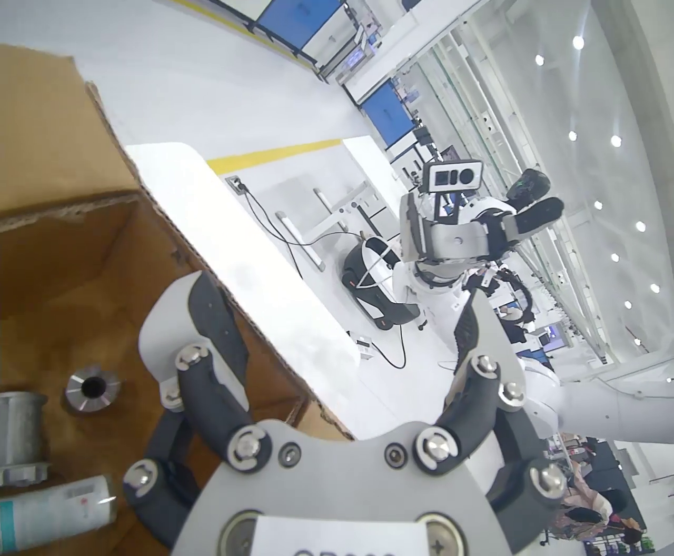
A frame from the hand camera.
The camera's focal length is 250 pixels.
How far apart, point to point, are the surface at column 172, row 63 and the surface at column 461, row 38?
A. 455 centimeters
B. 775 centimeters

B

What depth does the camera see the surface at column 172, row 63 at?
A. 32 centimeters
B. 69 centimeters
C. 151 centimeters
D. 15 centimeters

C

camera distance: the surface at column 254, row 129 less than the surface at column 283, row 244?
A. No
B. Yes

A

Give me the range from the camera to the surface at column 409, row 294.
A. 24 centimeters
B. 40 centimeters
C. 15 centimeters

B

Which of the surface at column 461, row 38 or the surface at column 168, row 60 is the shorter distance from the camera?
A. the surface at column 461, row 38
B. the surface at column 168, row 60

B

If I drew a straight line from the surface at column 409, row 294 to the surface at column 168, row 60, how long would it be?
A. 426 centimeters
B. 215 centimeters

B

